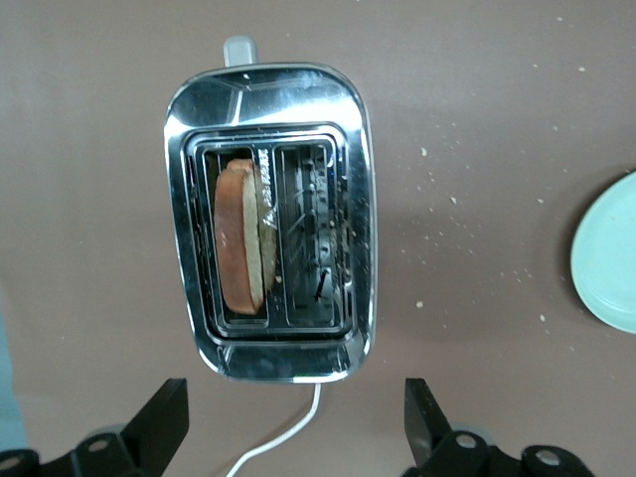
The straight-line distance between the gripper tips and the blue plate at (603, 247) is 17 inches.
